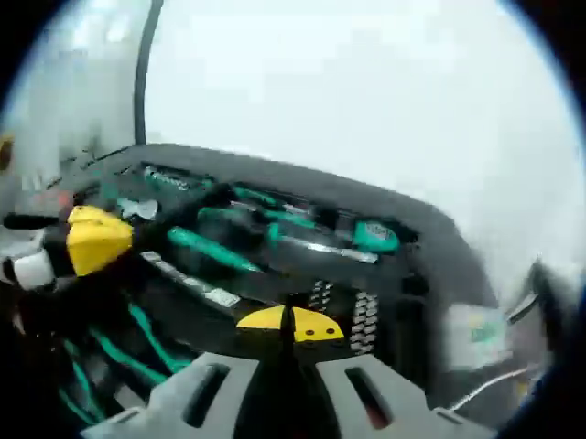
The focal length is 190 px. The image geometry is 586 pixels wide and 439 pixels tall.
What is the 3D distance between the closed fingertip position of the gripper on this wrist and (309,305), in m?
0.006

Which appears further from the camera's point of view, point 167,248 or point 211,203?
point 211,203

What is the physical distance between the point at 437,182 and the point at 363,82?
311 mm

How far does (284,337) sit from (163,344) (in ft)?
0.262

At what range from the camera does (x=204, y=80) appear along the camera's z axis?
476mm

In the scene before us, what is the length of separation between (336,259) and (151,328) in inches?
6.38

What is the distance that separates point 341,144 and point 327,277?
15.49 inches

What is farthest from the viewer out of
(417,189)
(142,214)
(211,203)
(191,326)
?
(417,189)

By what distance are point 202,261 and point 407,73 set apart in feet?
1.752

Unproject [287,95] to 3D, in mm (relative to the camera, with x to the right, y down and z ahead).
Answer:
(-11, -324, 434)

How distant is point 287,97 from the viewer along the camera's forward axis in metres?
0.437

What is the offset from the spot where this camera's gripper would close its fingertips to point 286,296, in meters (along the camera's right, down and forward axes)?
(-0.015, 0.001, 0.004)

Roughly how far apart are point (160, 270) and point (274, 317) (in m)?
0.108

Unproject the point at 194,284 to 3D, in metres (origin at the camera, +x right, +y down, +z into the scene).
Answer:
(-0.073, 0.050, 0.127)

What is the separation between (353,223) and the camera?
0.231 m

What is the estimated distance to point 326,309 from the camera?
0.126m

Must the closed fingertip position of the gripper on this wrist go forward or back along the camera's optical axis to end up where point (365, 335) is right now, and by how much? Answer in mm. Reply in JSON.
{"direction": "back", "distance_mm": 19}

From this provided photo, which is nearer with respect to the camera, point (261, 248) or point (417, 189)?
point (261, 248)

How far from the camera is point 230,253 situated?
161 millimetres

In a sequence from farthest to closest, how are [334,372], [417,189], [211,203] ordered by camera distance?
[417,189]
[211,203]
[334,372]

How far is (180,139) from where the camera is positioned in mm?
624

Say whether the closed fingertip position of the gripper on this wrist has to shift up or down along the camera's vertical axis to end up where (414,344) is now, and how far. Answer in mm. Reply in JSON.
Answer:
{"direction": "down", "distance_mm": 36}

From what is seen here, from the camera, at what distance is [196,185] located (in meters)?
0.261

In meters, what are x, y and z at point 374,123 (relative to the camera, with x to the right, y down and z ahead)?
(0.198, -0.231, 0.394)

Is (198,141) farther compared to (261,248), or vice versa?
(198,141)

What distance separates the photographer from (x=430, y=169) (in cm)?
38.6

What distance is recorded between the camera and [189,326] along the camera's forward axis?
3.85 inches
